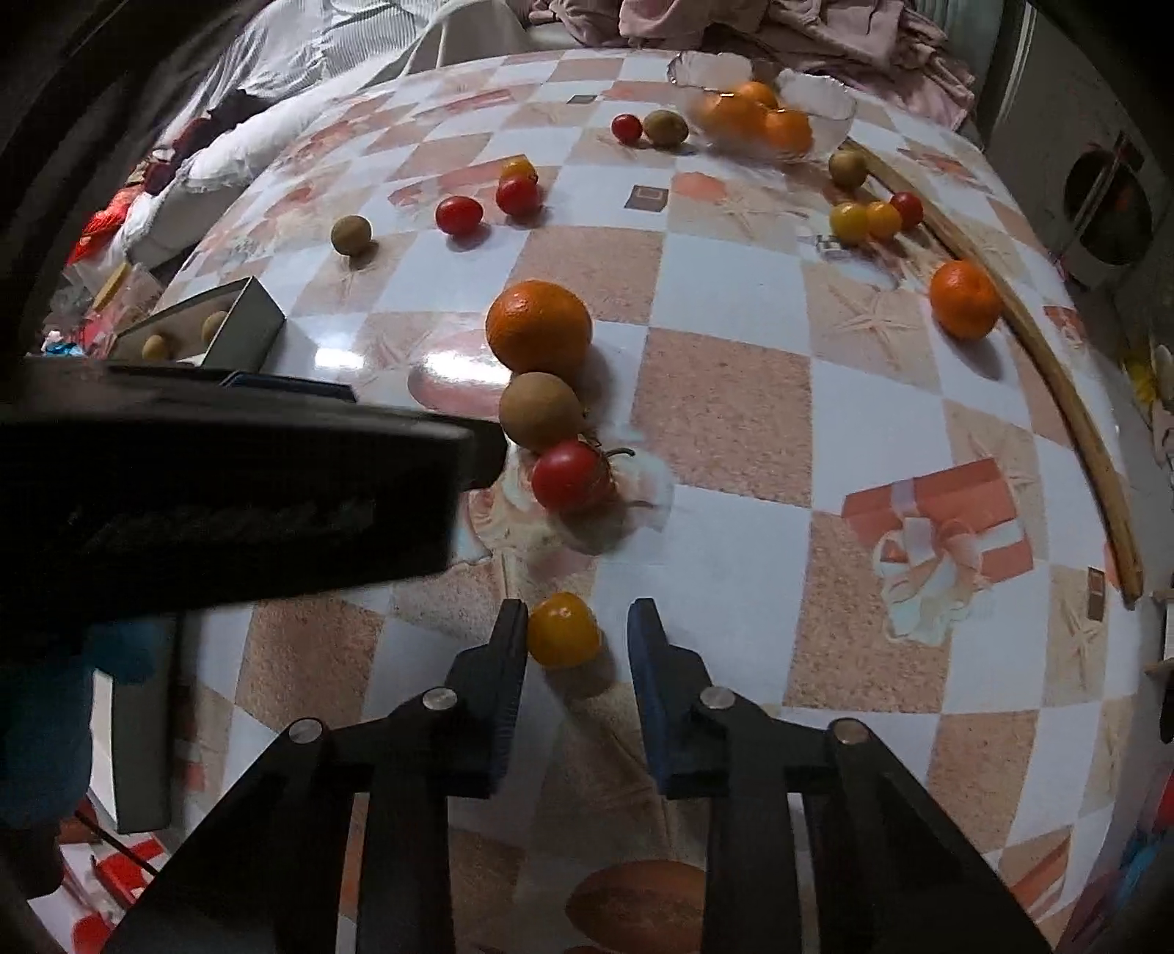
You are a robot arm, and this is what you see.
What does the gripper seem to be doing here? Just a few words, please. Picking up a small yellow fruit
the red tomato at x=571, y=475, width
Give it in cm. 2.3 centimetres
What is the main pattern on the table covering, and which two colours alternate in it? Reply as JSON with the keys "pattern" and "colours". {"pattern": "checkered", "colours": ["white", "tan"]}
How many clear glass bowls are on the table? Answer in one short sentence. There is one clear glass bowl on the table.
